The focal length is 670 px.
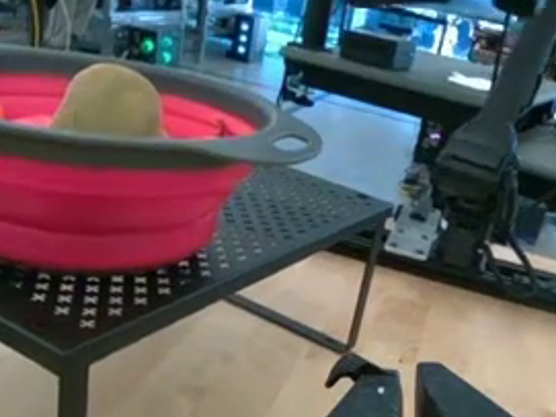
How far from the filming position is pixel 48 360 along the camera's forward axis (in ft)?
0.900

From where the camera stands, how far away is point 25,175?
0.279m

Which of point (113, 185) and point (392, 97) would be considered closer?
point (113, 185)

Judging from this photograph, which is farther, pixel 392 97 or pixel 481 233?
pixel 392 97

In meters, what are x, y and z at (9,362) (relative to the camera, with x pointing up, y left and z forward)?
(-0.109, 0.188, 0.479)

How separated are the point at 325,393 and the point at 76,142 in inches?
12.21

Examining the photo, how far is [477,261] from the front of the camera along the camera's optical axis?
2.415 ft

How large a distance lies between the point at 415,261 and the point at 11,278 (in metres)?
0.504

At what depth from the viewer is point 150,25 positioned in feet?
16.141

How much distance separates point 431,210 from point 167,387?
506mm

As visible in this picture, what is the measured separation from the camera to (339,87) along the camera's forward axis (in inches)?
48.84

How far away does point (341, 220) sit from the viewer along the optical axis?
468 millimetres

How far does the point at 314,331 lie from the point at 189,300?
0.902 ft

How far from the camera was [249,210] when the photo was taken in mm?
454

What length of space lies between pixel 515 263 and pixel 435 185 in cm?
14.5

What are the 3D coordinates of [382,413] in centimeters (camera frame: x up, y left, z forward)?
(-2.6, -1.3, 8.2)

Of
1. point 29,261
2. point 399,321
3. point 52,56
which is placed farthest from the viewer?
point 399,321

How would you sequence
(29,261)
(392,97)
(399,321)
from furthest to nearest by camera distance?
(392,97), (399,321), (29,261)

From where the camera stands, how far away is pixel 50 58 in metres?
0.429

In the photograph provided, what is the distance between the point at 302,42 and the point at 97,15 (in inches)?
146.00

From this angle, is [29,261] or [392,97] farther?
[392,97]

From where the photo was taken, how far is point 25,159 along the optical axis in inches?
10.68

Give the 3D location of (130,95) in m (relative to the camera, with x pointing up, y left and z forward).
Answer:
(0.049, 0.064, 0.303)
